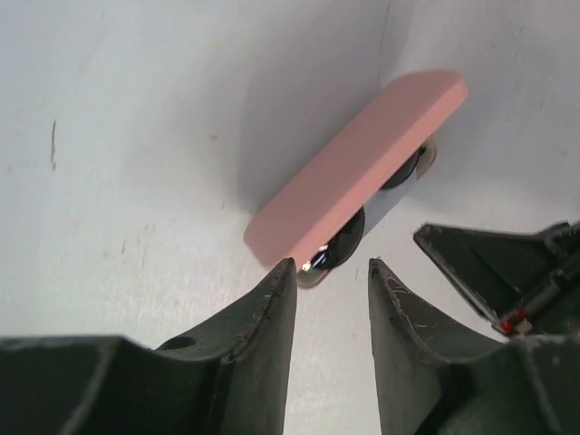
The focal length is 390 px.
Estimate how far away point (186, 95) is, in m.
0.227
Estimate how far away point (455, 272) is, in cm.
27.0
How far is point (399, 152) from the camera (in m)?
0.219
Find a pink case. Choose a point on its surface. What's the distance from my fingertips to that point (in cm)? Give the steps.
Where the fingertips would meet: pixel (331, 265), depth ~ 14.9 cm
Pink case: pixel (308, 212), depth ~ 22.2 cm
Forward = object depth - fingertip depth = 22.2 - 14.9 = 7.3 cm
Right of the fingertips ~ -1.4 cm
Down from the fingertips ~ -2.2 cm
Total distance = sqrt(forward**2 + right**2 + down**2) = sqrt(7.3**2 + (-1.4)**2 + (-2.2)**2) = 7.8 cm
